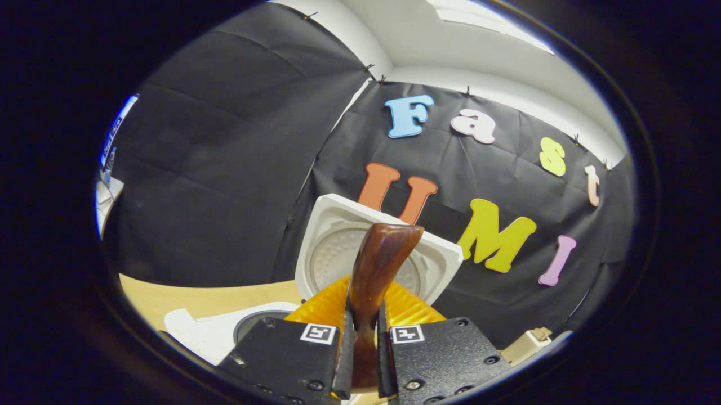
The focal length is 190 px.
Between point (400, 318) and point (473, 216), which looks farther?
point (473, 216)

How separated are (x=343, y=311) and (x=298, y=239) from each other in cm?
84.2

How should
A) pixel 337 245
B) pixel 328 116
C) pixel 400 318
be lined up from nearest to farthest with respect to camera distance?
pixel 400 318 < pixel 337 245 < pixel 328 116

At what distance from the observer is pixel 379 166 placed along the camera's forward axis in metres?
0.81

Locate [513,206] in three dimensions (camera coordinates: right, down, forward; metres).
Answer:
(0.662, 0.002, 0.588)

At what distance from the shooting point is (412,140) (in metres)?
0.80

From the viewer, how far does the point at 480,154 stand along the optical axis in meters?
0.68

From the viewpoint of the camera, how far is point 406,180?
2.509 ft

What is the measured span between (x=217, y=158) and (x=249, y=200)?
258mm

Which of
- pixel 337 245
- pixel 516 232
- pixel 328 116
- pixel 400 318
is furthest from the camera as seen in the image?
pixel 328 116

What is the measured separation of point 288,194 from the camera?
2.673 ft

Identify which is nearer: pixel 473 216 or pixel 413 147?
pixel 473 216

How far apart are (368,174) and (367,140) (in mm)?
208

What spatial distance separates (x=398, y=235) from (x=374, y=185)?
72.5cm

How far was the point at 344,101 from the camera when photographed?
2.783ft

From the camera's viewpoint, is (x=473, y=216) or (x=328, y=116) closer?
(x=473, y=216)

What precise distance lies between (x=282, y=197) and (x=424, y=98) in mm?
973

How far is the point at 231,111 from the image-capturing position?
0.49 meters

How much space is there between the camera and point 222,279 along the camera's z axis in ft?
2.09

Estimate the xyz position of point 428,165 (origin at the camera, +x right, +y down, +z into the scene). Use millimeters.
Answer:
(290, -206, 747)

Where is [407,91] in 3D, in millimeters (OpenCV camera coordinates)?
(271, -787, 864)

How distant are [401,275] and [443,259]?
0.06 metres

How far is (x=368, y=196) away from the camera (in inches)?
31.68
